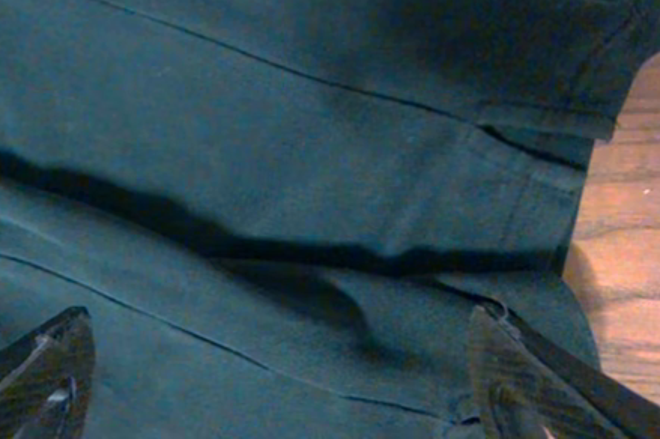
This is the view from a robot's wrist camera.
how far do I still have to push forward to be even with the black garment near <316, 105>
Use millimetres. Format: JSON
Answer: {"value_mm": 115}
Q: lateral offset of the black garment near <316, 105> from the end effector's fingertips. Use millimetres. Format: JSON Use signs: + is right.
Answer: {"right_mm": 15}
